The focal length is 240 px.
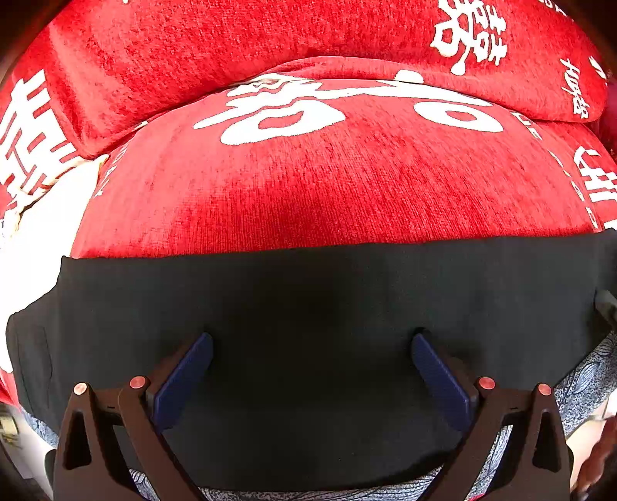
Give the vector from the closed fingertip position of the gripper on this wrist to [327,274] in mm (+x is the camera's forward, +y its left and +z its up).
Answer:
(-9, -9, 29)

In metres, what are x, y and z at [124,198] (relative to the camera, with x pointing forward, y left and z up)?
(0.174, 0.177, 0.061)

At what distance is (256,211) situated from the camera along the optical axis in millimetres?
140

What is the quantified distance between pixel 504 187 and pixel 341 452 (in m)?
0.197

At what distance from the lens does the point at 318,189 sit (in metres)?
0.141

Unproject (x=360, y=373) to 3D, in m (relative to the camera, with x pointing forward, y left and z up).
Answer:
(0.102, -0.024, -0.052)

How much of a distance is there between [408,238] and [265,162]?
0.361 feet

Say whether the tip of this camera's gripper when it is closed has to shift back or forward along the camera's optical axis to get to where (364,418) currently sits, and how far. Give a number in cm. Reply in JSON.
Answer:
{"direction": "back", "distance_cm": 3.7}

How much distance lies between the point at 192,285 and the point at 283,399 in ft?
0.266

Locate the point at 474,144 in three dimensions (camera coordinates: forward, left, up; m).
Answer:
(0.147, -0.139, 0.099)

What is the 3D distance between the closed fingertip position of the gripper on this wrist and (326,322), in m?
0.021

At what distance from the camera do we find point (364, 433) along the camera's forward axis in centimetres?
9.1

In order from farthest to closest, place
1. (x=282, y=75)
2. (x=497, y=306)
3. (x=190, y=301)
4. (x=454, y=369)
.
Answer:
(x=282, y=75) → (x=190, y=301) → (x=497, y=306) → (x=454, y=369)

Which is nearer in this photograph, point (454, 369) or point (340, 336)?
point (454, 369)

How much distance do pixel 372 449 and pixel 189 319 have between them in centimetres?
11.9

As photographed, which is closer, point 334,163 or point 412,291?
point 412,291

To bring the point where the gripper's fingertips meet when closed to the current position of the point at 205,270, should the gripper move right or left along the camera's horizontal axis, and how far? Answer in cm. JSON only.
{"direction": "left", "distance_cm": 6.0}

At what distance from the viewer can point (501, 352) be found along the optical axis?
0.085 meters

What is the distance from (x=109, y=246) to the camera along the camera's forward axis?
0.489ft

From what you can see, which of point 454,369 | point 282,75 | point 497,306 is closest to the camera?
point 454,369

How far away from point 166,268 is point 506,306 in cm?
20.2

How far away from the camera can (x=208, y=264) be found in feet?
0.430

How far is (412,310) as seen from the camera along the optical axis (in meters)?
0.110

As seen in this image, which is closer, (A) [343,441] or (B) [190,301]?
(A) [343,441]

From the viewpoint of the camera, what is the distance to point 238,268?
0.417 ft

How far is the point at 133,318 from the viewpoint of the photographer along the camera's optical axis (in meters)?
0.125

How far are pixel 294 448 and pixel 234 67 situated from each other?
0.369 metres
